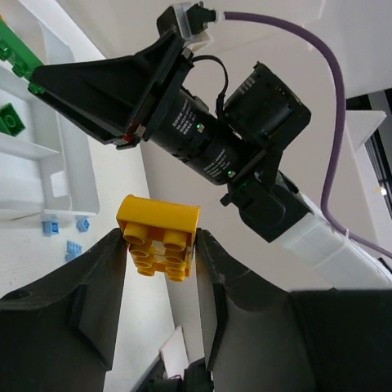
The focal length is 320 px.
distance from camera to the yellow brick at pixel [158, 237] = 13.4 centimetres.
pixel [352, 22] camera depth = 90.5 centimetres.
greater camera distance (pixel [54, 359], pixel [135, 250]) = Pixel [135, 250].
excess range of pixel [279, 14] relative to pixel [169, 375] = 12.2 centimetres.
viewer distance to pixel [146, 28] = 74.7 centimetres.
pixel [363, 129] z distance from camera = 152.3 centimetres.
